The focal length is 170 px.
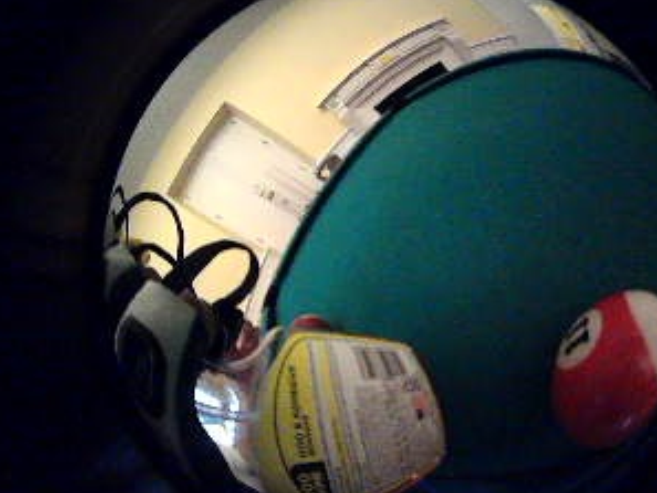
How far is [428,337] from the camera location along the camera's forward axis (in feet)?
0.301

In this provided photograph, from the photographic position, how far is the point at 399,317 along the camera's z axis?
0.406 ft

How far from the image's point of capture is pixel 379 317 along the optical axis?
14.4cm

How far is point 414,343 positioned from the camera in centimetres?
9.8

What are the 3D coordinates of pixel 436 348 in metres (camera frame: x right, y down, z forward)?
(0.067, 0.067, 0.081)

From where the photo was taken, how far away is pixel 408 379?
66 millimetres

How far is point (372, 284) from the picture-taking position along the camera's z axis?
178 mm

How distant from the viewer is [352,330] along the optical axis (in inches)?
6.57

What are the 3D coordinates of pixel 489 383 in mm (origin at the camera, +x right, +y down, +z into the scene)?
(79, 74, 41)

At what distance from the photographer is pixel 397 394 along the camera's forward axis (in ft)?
0.186

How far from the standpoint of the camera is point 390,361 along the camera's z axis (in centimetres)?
7.7
